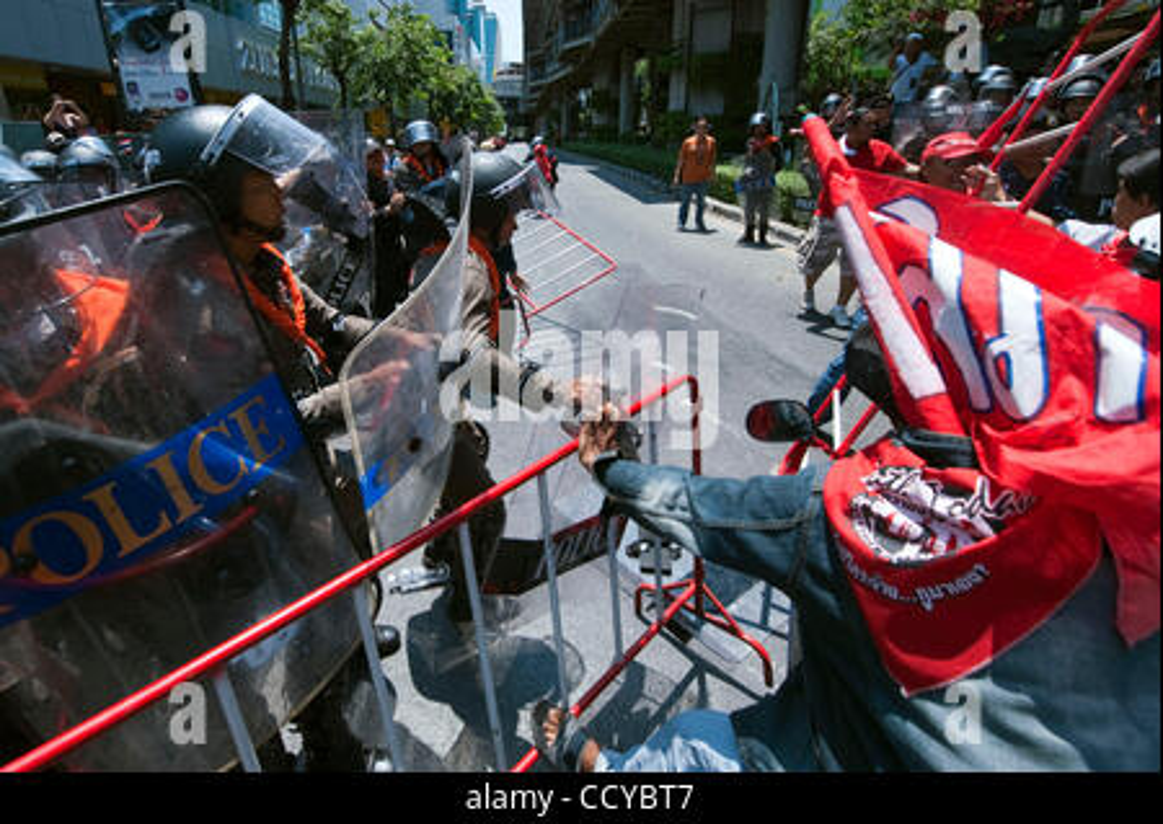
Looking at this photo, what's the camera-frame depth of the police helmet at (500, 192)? 2.34 metres
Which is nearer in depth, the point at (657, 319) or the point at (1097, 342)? the point at (1097, 342)
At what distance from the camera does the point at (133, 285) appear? 1.30 metres
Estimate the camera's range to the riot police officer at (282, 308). 2.18 metres
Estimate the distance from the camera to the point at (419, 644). 2.45 metres
